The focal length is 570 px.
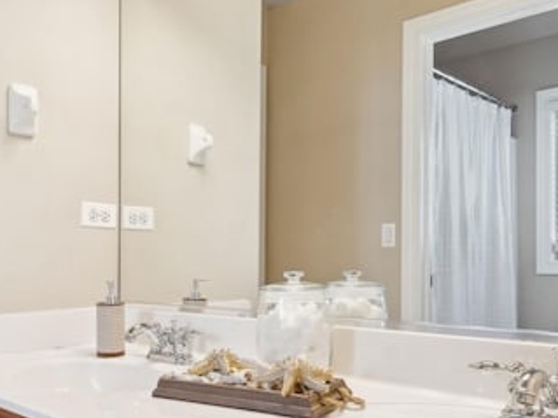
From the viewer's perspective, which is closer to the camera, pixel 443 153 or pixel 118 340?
pixel 443 153

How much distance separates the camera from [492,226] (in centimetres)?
106

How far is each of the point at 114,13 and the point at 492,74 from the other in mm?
1143

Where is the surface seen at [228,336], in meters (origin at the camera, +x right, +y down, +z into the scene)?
(-0.12, 0.31, 1.34)

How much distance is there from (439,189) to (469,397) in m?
0.40

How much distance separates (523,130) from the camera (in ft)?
3.41

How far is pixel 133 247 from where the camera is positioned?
168 centimetres

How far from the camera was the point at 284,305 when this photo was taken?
1.15 m

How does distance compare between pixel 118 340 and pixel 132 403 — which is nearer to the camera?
pixel 132 403

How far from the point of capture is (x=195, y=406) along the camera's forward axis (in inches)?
35.6

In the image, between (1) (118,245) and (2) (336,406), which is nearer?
(2) (336,406)

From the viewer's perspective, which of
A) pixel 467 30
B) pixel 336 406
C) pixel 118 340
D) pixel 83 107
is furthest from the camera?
pixel 83 107

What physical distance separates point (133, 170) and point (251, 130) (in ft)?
1.42

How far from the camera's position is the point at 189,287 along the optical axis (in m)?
1.55

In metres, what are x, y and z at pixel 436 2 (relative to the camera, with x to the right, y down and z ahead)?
(0.30, -0.39, 1.18)

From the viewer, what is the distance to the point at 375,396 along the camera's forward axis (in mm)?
961

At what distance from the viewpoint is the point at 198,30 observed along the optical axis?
1689mm

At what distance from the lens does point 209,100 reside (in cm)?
164

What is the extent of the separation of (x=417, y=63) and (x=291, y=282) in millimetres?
534

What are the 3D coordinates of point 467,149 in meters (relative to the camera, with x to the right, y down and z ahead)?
(0.35, -0.11, 1.11)

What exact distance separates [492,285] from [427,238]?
162 millimetres

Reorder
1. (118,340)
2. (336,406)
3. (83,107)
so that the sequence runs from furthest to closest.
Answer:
(83,107) → (118,340) → (336,406)

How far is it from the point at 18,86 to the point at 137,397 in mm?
899
